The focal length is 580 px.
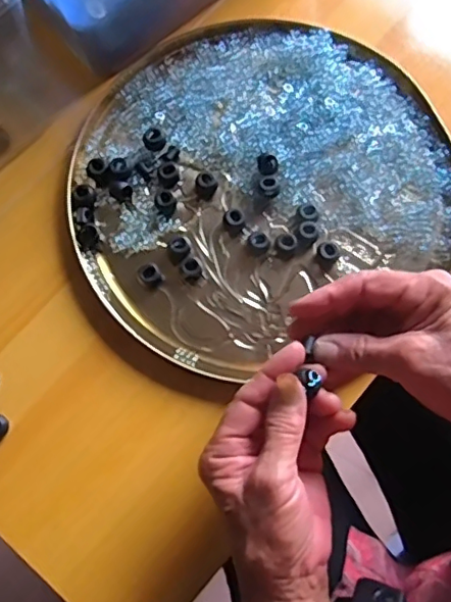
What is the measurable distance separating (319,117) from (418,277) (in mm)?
188

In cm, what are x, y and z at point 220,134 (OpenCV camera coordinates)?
(-0.3, -13.1, 46.2)

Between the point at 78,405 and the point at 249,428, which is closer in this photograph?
the point at 249,428

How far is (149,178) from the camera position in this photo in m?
0.456

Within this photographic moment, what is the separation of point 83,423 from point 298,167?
0.250 meters

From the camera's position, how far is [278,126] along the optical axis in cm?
45.8

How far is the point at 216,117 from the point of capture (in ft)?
1.529

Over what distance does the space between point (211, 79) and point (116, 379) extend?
0.252m

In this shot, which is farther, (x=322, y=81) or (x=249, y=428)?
(x=322, y=81)

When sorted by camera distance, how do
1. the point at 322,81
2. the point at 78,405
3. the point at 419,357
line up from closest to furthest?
1. the point at 419,357
2. the point at 78,405
3. the point at 322,81

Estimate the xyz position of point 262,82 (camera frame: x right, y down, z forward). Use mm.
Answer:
(30, -176, 474)

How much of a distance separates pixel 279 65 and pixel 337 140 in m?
0.080

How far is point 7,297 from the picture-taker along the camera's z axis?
1.448 ft

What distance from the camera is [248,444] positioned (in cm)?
33.6

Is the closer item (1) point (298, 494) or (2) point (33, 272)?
(1) point (298, 494)

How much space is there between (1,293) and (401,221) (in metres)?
0.309

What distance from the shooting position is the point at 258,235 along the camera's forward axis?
0.438 m

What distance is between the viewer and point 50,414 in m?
0.414

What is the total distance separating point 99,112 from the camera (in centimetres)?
47.3

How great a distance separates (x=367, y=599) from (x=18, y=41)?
48.8 cm

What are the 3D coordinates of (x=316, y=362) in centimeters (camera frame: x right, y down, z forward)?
(5.5, 3.7, 34.5)

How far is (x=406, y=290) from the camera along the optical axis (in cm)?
32.8

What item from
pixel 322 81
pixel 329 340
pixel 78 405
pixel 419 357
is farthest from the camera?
pixel 322 81
